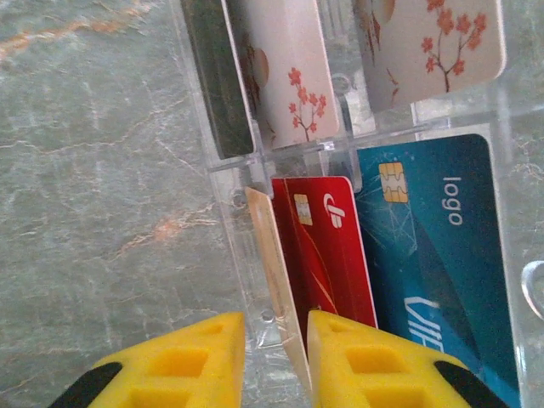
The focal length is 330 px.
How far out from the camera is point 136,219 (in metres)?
0.168

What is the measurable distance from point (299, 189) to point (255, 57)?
0.048 m

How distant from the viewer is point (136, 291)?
0.175 meters

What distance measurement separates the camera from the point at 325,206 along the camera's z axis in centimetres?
10.1

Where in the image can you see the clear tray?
[247, 170]

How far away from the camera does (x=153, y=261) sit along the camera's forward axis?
172mm

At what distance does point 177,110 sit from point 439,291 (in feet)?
0.437

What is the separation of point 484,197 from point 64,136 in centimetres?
17.7

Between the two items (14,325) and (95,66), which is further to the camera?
(14,325)

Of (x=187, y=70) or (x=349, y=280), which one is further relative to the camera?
(x=187, y=70)

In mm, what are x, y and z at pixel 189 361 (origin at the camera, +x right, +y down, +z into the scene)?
(-19, 35, 72)

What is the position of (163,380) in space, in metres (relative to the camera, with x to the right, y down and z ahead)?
(-0.020, 0.032, 0.059)

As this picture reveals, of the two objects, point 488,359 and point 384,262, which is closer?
point 488,359

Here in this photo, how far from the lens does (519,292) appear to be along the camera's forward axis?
0.168 metres

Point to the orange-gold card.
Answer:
(270, 256)

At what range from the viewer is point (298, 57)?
3.73 inches

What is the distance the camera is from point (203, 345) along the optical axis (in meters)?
0.071

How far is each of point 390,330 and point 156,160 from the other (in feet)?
0.415

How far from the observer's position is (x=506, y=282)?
70mm
